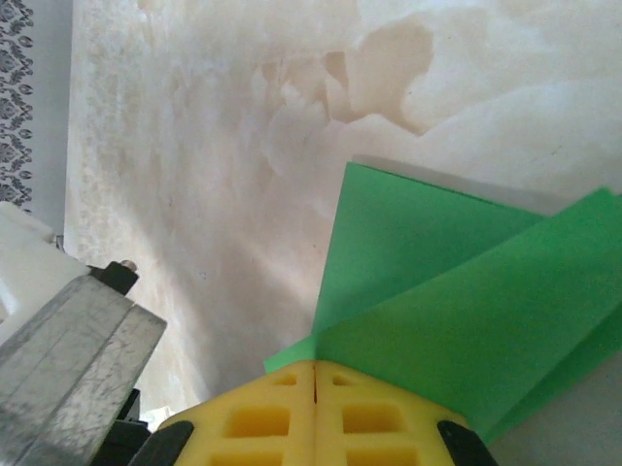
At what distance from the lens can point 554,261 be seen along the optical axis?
0.067 metres

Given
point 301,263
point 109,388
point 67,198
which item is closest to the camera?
point 109,388

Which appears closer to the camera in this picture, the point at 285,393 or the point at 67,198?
the point at 285,393

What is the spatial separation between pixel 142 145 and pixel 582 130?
25.9cm

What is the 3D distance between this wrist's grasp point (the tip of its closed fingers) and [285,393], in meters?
0.021

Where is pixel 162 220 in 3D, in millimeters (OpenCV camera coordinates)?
(-91, -10, 235)

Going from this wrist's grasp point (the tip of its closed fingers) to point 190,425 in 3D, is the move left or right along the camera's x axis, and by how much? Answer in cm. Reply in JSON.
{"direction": "left", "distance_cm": 2.1}

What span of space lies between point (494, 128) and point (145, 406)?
0.287 meters

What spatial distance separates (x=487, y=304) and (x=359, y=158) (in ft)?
0.180

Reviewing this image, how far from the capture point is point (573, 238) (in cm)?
6.5

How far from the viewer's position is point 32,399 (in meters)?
0.063

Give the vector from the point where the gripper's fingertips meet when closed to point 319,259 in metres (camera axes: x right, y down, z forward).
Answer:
(0.002, -0.028, 0.031)

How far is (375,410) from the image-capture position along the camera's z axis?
0.234 feet

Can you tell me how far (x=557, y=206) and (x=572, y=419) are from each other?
0.132 feet

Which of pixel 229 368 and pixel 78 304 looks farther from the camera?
pixel 229 368

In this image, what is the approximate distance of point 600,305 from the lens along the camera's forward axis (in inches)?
2.46

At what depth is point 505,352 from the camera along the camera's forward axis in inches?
2.82

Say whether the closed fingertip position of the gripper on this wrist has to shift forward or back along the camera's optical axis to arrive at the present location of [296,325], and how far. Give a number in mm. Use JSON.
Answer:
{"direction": "forward", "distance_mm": 41}

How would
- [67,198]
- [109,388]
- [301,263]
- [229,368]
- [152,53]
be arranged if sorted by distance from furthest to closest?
1. [67,198]
2. [152,53]
3. [229,368]
4. [301,263]
5. [109,388]

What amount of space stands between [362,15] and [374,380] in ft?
0.320

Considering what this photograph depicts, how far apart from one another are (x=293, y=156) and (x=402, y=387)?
0.277ft

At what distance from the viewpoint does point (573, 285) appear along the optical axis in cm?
6.5

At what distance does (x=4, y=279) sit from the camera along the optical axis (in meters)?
0.075

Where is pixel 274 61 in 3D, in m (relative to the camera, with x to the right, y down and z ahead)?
(-0.014, -0.065, 0.141)

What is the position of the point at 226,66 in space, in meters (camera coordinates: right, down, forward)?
(-0.037, -0.076, 0.169)

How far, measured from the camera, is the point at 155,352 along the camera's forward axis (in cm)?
25.2

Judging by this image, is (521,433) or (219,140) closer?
(521,433)
